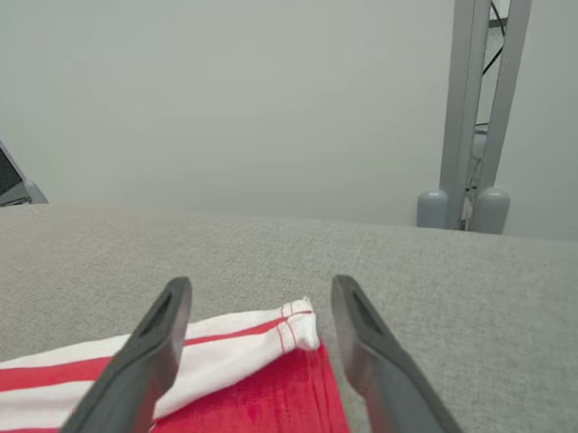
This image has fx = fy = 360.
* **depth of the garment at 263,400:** 178mm
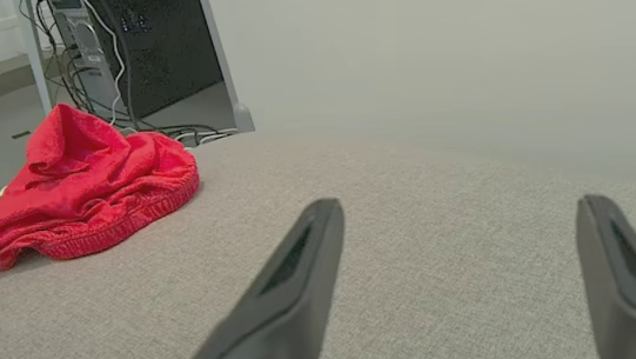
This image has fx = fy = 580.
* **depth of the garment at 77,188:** 499mm
